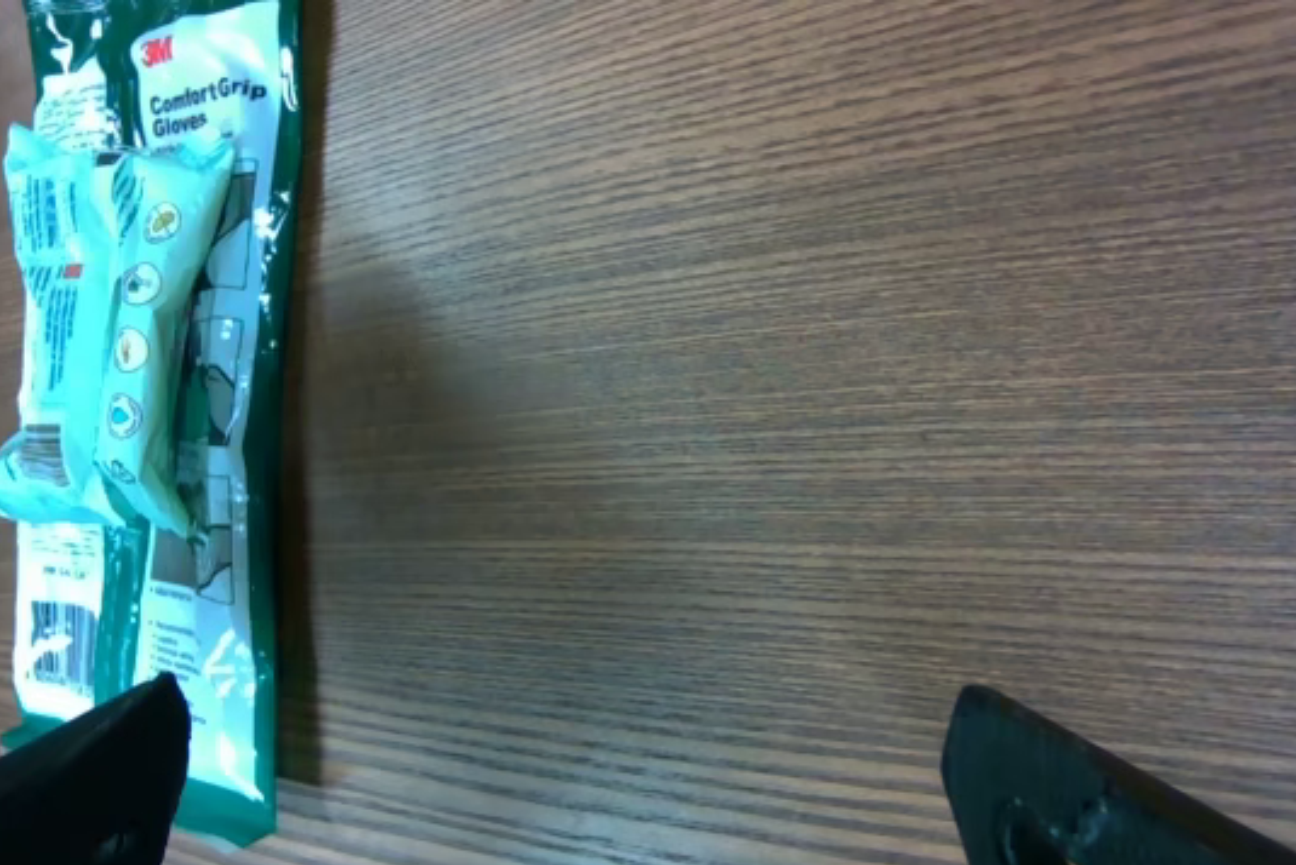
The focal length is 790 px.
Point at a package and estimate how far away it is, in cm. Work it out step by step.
Pixel: (115, 209)
Opposite edges: (78, 519), (119, 150)
Span in pixels = √((119 − 78)² + (519 − 150)²) = 371 px
Physical span ≈ 11.4 cm
Depth = focal length × physical span ÷ span in pixels = 790 × 11.4 ÷ 371 = 24.3 cm
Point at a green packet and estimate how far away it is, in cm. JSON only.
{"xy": [168, 73], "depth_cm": 24.6}
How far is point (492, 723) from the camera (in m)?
0.214
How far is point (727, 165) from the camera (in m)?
0.180
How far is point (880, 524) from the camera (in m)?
0.167
